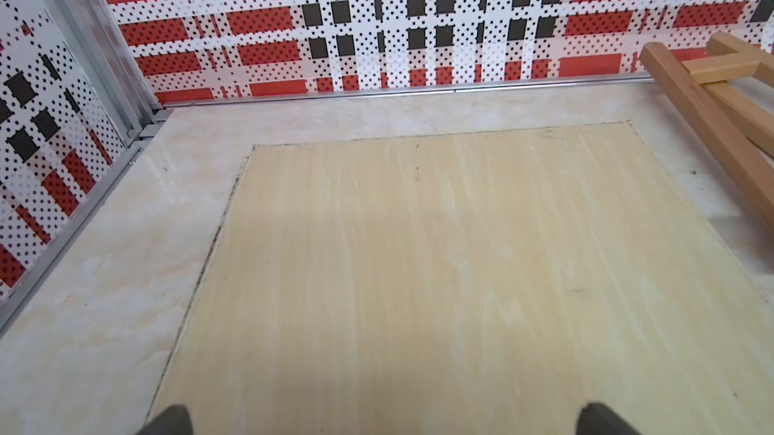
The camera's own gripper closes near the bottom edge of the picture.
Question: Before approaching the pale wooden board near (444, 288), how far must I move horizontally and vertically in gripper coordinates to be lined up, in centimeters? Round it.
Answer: right by 3cm, down by 5cm

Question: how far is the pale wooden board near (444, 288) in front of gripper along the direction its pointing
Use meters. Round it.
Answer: approximately 0.11m

